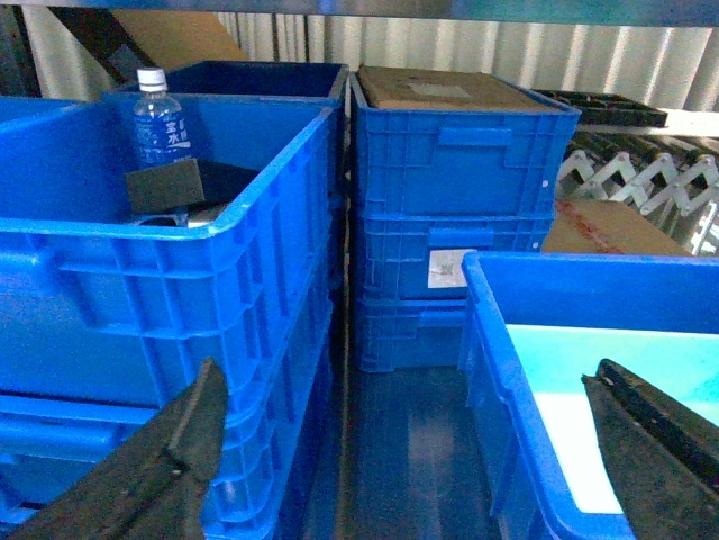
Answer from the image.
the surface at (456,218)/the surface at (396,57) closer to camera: The surface at (456,218).
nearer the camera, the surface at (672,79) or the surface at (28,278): The surface at (28,278).
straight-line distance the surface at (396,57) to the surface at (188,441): 1.67 meters.
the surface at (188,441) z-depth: 0.08 meters.
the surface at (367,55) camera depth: 1.57 meters.
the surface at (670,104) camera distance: 1.60 meters.
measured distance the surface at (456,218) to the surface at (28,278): 0.54 meters.
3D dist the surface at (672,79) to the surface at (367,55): 1.05 meters.
